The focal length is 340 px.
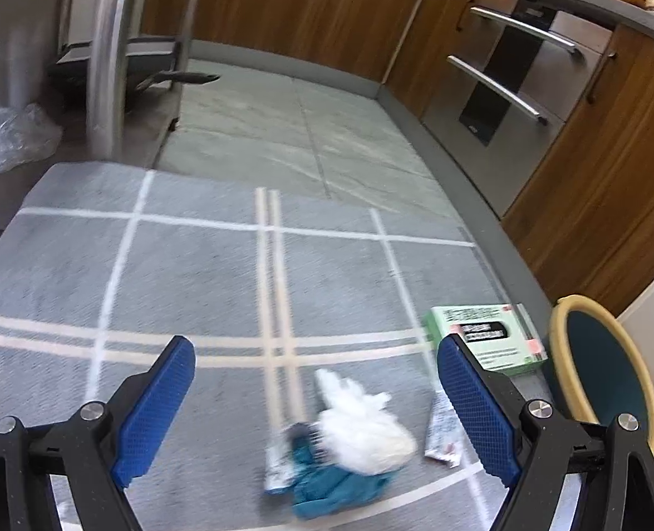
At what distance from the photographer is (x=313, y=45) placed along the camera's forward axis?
1.328 meters

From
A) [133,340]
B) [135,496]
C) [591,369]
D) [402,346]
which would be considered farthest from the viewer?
[591,369]

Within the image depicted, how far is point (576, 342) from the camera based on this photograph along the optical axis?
0.396m

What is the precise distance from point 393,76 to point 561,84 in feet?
3.245

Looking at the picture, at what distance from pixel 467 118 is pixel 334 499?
43.11 inches

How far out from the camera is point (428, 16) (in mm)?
1142

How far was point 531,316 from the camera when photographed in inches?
27.30

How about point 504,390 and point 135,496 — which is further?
point 135,496

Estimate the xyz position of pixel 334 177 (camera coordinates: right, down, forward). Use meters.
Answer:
(0.020, -0.233, 0.886)

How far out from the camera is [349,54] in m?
1.389

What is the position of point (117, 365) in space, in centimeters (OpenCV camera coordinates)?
(-12.7, 6.2, 17.5)

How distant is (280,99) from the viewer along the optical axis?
117.9cm

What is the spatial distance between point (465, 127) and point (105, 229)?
1044 millimetres

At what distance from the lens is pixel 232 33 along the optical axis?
3.995 feet

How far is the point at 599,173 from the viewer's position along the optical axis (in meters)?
0.529

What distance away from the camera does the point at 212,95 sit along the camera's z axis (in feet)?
3.371

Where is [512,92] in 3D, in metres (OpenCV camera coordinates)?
(0.523, -0.475, 0.761)

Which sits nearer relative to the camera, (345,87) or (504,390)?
(504,390)

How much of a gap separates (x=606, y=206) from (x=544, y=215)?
174mm

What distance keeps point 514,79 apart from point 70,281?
3.435 feet

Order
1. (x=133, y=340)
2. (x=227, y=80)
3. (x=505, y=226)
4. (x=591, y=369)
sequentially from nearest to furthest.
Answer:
(x=133, y=340) < (x=591, y=369) < (x=505, y=226) < (x=227, y=80)

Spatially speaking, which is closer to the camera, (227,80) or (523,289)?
(523,289)

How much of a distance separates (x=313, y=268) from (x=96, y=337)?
183 millimetres
